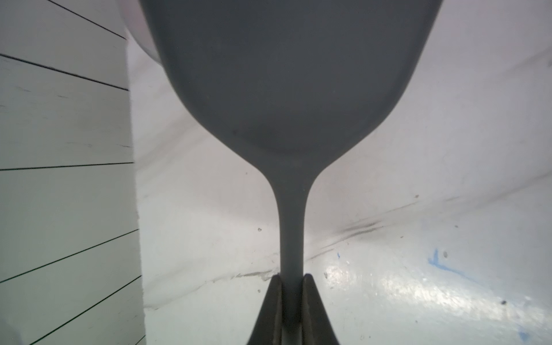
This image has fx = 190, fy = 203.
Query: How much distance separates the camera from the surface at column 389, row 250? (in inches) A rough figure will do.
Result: 5 inches, roughly.
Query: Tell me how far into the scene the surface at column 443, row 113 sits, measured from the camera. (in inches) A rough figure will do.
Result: I'd estimate 4 inches.
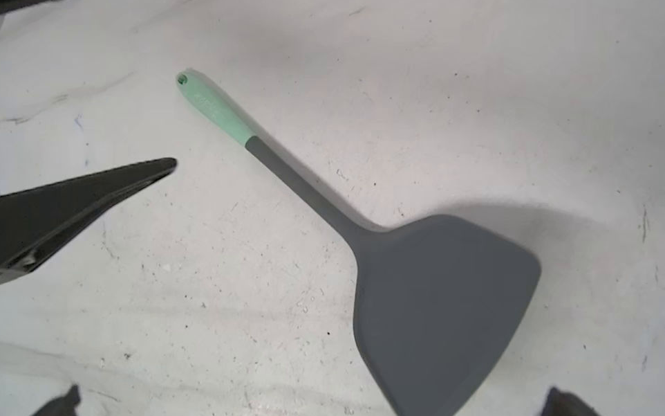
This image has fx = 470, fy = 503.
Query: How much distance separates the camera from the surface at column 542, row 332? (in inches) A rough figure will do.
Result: 10 inches, roughly.
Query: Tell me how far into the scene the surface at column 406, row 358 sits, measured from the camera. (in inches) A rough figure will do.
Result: I'd estimate 10 inches.
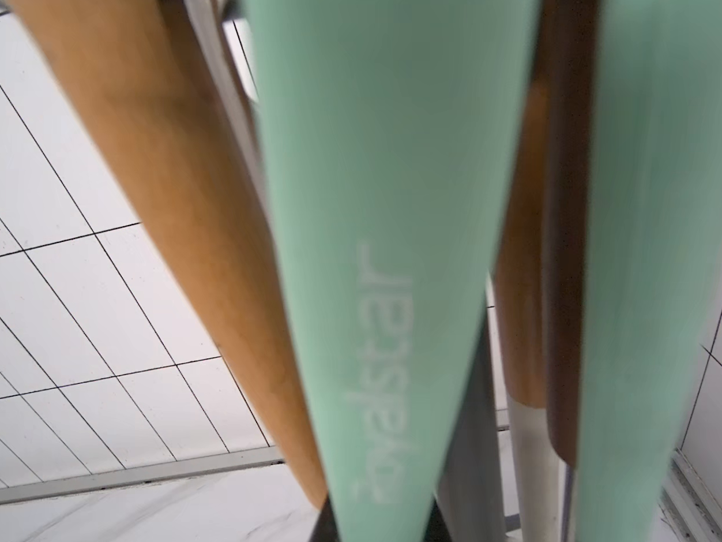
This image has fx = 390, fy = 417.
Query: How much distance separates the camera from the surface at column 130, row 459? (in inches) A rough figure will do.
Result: 21 inches, roughly.
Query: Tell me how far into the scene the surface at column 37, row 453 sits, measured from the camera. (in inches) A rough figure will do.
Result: I'd estimate 21 inches.
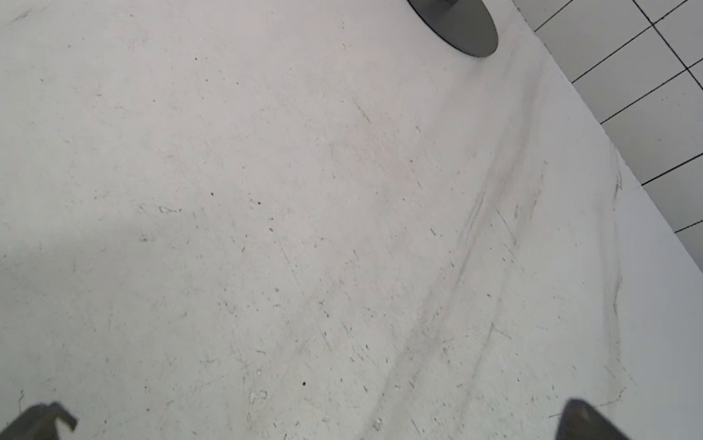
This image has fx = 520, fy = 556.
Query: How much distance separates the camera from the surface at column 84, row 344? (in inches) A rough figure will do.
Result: 7 inches, roughly.
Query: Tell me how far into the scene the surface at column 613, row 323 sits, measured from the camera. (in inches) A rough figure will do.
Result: I'd estimate 17 inches.
